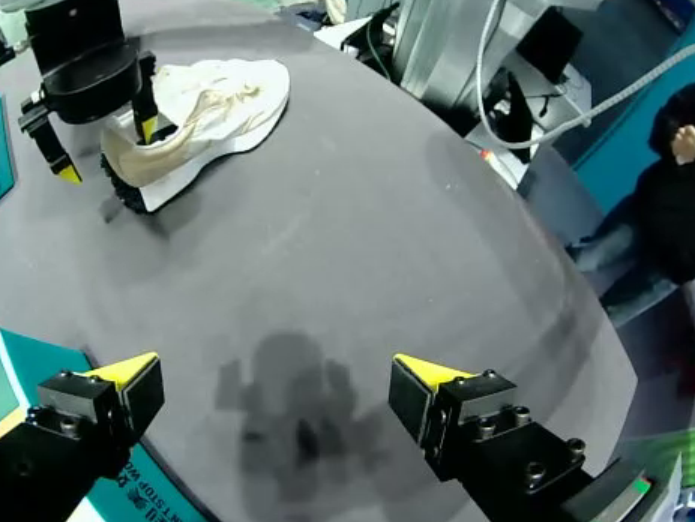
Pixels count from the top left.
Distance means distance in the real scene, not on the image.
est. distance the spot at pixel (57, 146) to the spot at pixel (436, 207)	44 cm
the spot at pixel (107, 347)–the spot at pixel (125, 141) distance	22 cm
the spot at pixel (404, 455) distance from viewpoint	30 cm
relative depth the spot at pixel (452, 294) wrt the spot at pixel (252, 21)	-14 cm
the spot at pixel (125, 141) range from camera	24 cm
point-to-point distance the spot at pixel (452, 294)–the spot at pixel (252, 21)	65 cm
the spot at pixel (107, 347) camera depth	26 cm
